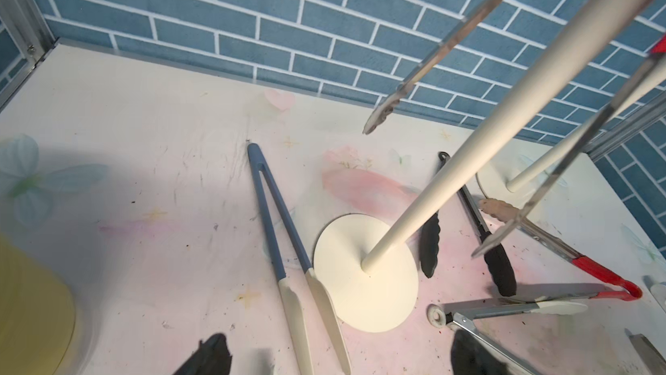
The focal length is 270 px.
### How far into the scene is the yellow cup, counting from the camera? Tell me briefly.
165 millimetres, roughly.

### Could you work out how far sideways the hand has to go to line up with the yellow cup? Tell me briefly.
188 millimetres left, roughly.

